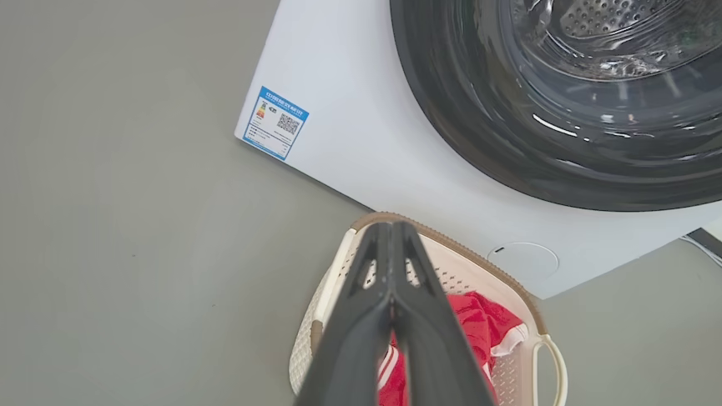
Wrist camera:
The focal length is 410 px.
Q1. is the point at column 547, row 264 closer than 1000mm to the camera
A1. yes

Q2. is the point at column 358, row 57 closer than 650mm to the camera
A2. yes

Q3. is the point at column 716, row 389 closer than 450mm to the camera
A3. no

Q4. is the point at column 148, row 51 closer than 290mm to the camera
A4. no

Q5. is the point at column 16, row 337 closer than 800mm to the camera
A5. yes

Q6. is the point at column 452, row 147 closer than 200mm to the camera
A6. no

